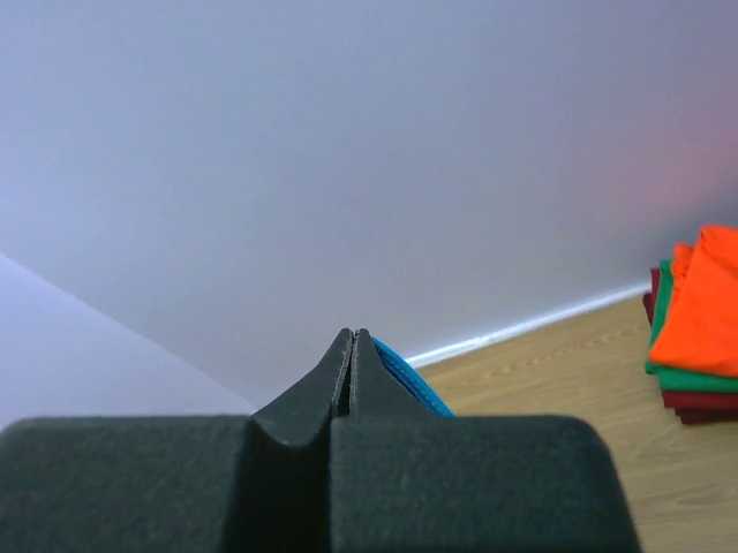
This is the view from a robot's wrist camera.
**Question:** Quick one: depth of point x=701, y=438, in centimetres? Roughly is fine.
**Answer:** 52

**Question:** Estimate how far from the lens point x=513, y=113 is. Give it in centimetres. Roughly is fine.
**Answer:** 54

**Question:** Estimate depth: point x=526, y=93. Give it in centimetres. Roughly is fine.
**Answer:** 52

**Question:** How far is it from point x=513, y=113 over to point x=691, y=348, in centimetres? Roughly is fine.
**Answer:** 34

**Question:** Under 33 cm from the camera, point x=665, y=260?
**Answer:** no

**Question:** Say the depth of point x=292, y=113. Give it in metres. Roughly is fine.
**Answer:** 0.57

